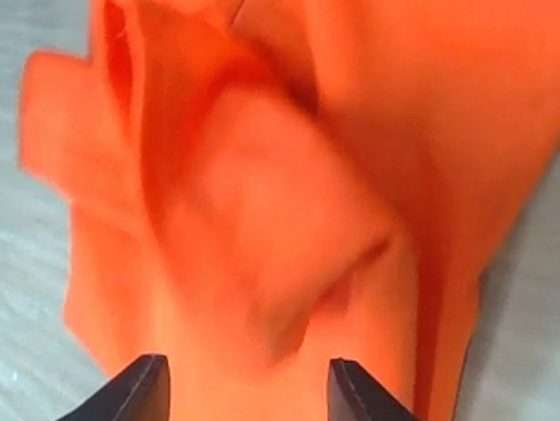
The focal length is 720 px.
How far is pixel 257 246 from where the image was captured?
0.624 ft

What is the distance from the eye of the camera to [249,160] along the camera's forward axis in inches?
7.69

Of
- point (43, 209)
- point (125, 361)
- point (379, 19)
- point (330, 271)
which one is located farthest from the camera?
point (43, 209)

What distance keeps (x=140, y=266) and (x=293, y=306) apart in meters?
0.111

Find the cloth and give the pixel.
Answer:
(247, 381)

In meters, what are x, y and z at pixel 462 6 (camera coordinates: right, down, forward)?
(0.047, -0.052, 0.194)

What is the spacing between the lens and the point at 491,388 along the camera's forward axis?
8.06 inches

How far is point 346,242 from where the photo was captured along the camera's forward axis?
18.0cm

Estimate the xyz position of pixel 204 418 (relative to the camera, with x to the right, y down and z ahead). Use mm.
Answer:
(-28, 75, 253)

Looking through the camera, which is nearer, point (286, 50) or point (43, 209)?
point (286, 50)

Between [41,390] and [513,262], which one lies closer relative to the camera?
[513,262]

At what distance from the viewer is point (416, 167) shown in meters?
0.202

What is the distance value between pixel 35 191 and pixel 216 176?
0.679 ft

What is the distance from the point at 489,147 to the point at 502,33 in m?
0.028

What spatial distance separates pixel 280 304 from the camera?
187 mm

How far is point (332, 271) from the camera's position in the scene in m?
0.184

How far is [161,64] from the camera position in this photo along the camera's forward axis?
0.196 metres

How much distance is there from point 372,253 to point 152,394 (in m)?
0.079
